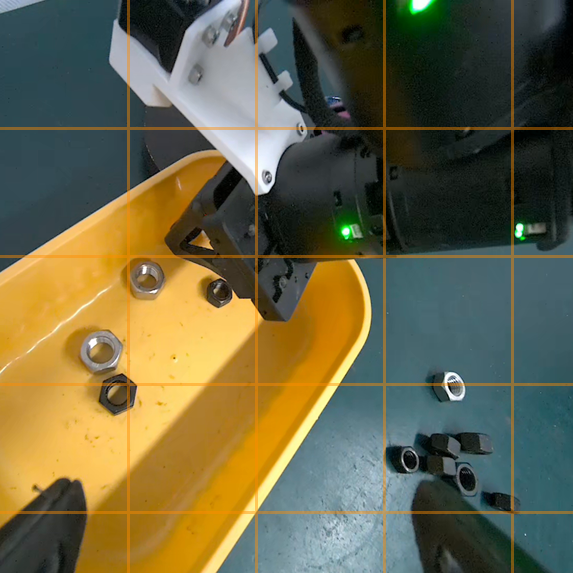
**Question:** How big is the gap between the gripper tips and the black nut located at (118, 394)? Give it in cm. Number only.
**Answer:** 15.2

